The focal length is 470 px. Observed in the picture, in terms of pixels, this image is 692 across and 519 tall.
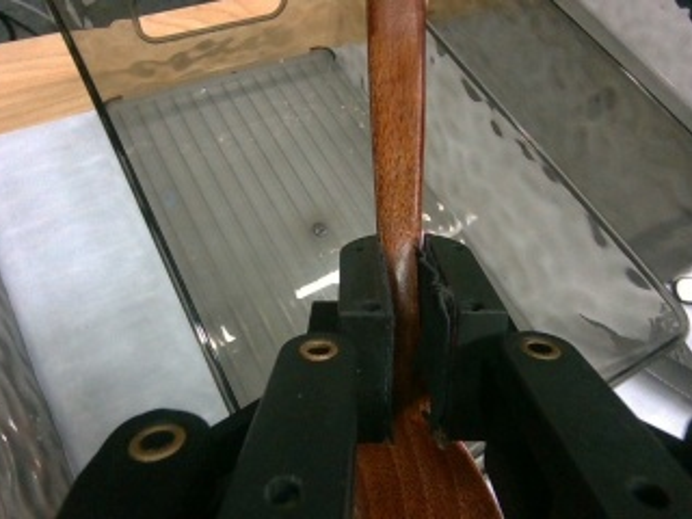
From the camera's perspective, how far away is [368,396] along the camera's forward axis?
3.07 inches

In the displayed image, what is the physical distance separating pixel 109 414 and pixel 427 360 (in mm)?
162

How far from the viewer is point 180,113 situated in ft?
0.89

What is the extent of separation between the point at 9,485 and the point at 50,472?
0.04 m

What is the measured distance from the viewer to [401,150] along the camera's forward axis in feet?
0.32

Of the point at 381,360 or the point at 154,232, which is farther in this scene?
the point at 154,232

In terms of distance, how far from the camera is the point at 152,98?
10.81 inches

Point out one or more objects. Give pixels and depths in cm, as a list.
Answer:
- wooden spoon [396, 130]: 9.6 cm

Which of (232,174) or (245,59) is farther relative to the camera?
(245,59)

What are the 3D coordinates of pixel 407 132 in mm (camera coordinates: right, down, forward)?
(13, -26, 96)

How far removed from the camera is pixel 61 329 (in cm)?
20.8

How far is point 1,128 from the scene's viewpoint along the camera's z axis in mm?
274

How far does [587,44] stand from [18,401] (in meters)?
0.30

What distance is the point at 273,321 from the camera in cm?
22.1

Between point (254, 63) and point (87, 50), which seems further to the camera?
point (254, 63)

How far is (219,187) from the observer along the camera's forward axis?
0.826 feet

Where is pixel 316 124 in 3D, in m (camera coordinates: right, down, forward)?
(-0.017, -0.081, 0.282)

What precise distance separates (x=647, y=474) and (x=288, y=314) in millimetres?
185
